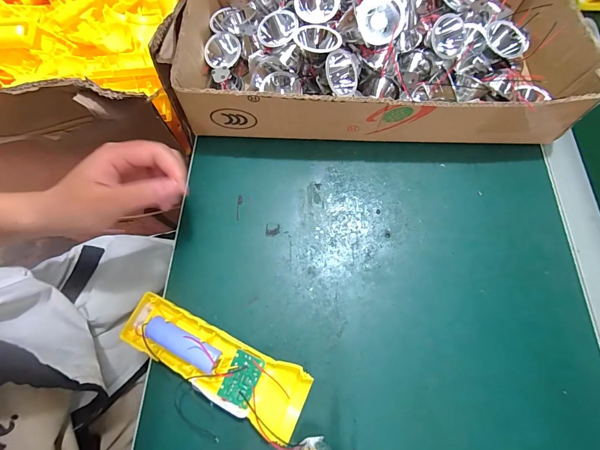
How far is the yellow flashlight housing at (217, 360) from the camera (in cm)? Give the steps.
Edge pixels: (130, 314), (300, 416)
True size ~ 16.5 cm
Size in pixels = sqrt((300 - 130)**2 + (416 - 314)**2) = 198 px
Focal length ~ 330 px
Depth = focal length * true size / size in pixels = 330 * 16.5 / 198 = 27.5 cm
